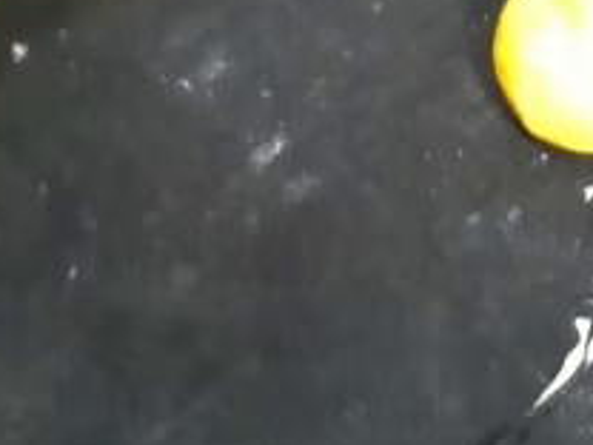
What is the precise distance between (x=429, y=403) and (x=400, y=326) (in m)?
0.03

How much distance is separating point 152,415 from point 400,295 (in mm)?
85

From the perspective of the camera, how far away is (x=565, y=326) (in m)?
0.29

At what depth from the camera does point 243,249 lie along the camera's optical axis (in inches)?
11.34

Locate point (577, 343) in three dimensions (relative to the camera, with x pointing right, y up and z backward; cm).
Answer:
(8.6, -3.8, -29.2)

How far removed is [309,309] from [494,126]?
93 millimetres

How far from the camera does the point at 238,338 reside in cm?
27.6

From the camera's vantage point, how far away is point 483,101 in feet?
1.06

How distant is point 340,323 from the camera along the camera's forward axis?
0.929ft

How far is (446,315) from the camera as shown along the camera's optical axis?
290mm

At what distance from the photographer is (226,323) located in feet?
0.91

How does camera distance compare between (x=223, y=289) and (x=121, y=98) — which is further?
(x=121, y=98)

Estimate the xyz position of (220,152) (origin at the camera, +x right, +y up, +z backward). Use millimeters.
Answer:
(-25, 23, -300)

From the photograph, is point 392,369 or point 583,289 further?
point 583,289

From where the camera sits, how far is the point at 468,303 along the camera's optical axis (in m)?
0.29

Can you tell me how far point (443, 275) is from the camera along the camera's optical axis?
29.5 cm

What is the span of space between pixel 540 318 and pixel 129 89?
0.15m

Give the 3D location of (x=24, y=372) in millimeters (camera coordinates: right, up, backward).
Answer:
(-80, -44, -261)

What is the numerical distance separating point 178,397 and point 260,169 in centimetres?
8.0

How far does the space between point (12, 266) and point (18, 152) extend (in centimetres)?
3.9
